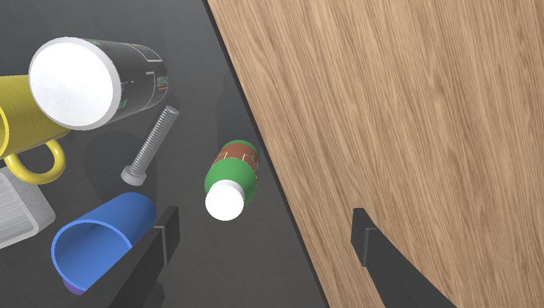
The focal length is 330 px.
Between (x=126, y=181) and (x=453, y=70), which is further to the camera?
(x=453, y=70)

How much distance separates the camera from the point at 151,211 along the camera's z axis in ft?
1.238

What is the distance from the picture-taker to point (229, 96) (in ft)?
1.176

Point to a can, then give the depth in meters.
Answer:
(95, 81), 0.235 meters

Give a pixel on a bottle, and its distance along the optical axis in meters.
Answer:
(231,179), 0.274 meters

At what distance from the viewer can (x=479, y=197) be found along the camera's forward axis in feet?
4.204

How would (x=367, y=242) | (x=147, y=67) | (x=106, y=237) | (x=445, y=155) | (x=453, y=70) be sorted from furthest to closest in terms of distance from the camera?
(x=445, y=155) > (x=453, y=70) > (x=106, y=237) > (x=147, y=67) > (x=367, y=242)

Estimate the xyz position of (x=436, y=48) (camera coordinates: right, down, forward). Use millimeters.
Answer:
(560, -359, 1133)

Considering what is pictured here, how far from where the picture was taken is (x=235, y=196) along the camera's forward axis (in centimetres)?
26.1

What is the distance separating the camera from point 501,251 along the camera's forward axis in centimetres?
134.4

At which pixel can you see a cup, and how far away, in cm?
[99,242], 36.2 cm

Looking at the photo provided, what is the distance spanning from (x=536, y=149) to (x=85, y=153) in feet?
4.795

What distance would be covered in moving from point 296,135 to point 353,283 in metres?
0.682

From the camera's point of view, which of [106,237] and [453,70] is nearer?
[106,237]

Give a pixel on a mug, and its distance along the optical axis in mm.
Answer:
(27, 129), 290 mm

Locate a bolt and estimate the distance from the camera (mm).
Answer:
(149, 148), 354 mm

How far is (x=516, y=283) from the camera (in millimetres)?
1385

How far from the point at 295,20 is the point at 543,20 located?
824 millimetres

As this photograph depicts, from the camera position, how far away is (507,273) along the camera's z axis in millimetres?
1372

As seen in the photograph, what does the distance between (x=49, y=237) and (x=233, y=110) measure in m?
0.276

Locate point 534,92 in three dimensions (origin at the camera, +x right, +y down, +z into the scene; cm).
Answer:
(92.3, -21.6, 117.3)

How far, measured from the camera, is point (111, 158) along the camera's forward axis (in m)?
0.378
